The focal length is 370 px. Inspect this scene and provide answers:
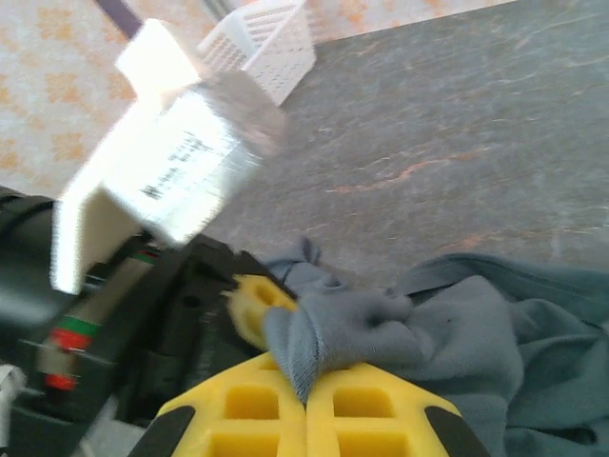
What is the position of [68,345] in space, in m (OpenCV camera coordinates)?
(-0.059, 0.029, 0.090)

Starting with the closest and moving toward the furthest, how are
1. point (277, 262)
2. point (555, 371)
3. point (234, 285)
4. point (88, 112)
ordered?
1. point (234, 285)
2. point (555, 371)
3. point (277, 262)
4. point (88, 112)

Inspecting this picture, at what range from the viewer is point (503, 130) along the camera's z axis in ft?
1.19

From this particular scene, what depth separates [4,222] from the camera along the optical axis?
0.390 ft

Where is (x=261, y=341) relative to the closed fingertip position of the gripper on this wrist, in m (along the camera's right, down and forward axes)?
(-0.016, 0.004, 0.031)

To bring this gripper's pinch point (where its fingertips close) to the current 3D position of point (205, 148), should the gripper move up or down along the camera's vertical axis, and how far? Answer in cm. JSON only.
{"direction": "up", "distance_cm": 5.3}

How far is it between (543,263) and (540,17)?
315 mm

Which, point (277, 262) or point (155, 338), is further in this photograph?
point (277, 262)

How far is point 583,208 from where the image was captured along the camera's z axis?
0.927 feet

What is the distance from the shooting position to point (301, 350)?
74 mm

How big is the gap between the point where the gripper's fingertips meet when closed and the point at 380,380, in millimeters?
25

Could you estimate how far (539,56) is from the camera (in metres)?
0.39

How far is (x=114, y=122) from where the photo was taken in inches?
26.35

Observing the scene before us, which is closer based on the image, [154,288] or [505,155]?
[154,288]

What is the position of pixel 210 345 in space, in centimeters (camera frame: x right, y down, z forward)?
(-2.9, 3.6, 11.1)

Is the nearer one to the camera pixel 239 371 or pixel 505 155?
pixel 239 371

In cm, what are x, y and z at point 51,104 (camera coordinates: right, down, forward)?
(-41.7, -19.7, 59.9)

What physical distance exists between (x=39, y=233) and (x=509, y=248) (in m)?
0.30

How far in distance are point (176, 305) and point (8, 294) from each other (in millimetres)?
49

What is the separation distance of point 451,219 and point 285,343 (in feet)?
0.97

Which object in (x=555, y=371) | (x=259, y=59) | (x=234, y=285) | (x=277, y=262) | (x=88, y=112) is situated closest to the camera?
(x=234, y=285)

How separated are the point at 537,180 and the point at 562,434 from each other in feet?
0.65

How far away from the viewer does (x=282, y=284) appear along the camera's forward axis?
0.524ft

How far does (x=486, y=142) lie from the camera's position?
0.36 metres

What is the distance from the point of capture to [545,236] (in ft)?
0.94

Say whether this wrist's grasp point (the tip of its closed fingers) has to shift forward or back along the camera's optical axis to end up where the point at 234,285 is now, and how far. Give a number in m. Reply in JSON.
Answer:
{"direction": "forward", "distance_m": 0.044}

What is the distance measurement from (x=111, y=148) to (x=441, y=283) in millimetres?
260
